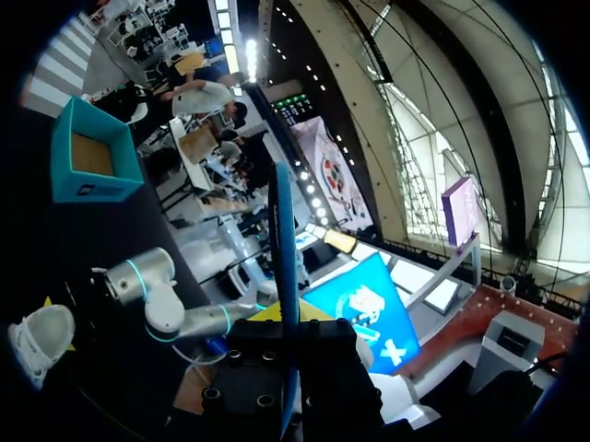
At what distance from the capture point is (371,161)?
18.947 ft

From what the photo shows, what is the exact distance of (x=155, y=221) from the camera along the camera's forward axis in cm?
76.6

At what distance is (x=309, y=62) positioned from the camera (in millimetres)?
5065

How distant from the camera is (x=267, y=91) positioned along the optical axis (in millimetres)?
6087

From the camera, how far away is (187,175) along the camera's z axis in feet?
5.614

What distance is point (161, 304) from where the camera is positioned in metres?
0.334

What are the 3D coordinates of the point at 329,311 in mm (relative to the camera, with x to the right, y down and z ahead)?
(252, 602, 1255)

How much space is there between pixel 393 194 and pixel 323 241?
2.906 metres

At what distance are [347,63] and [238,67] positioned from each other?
3648 mm

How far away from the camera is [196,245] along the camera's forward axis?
280.3 cm

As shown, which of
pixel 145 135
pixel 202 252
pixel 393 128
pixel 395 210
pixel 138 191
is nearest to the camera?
pixel 138 191

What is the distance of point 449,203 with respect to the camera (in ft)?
4.757

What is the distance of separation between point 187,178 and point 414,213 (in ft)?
20.643

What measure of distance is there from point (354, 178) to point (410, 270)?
4.353 meters

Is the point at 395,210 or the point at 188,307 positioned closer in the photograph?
the point at 188,307

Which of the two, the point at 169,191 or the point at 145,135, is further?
the point at 169,191

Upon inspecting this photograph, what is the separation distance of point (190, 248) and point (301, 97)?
22.102 ft

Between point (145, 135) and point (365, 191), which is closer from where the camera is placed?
point (145, 135)

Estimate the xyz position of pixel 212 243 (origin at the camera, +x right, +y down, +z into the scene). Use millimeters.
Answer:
(-1522, 338, 3445)

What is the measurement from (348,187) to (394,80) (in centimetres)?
421.6

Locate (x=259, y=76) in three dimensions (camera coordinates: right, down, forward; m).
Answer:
(-1.277, -5.611, 5.705)

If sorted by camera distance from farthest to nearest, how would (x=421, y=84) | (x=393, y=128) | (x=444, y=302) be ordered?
(x=393, y=128) > (x=421, y=84) > (x=444, y=302)

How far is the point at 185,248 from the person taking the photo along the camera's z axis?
2441mm
